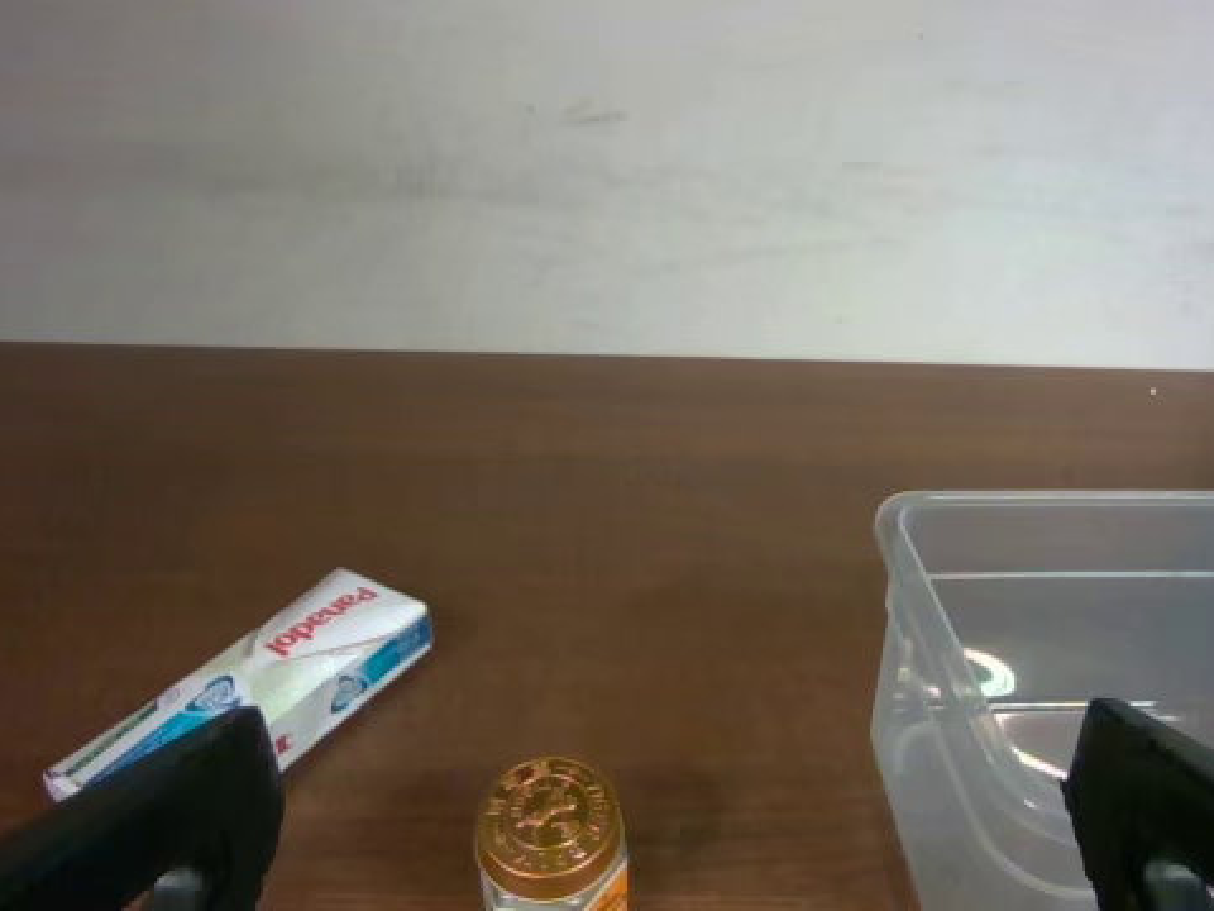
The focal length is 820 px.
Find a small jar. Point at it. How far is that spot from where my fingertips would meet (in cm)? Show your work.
Where the fingertips would meet: pixel (676, 748), depth ≈ 9.5 cm
Small jar: pixel (555, 861), depth ≈ 21.5 cm
Forward = object depth - fingertip depth = 21.5 - 9.5 = 12.0 cm
Right of the fingertips ≈ -3.3 cm
Down from the fingertips ≈ 7.2 cm
Total distance = sqrt(forward^2 + right^2 + down^2) = sqrt(12.0^2 + (-3.3)^2 + 7.2^2) = 14.4 cm
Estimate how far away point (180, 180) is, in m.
0.57
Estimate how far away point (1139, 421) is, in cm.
58.1
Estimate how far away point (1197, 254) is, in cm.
61.9
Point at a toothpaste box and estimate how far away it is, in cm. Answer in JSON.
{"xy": [307, 669], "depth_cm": 29.9}
